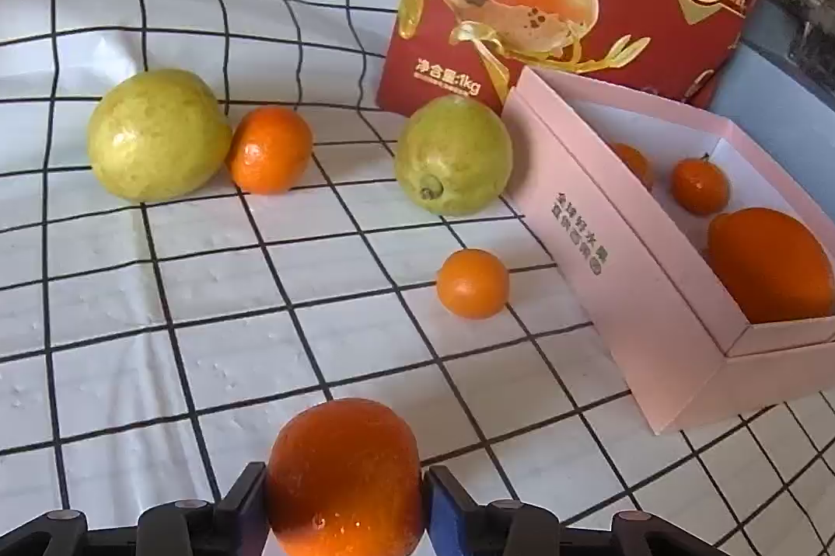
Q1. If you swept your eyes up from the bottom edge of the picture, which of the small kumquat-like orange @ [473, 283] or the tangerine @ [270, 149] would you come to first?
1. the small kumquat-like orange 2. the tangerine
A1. 1.

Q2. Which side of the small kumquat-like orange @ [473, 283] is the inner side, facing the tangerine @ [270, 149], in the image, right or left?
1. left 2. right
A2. 1.

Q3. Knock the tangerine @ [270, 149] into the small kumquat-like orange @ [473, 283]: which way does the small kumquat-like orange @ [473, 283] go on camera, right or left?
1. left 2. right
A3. 2.

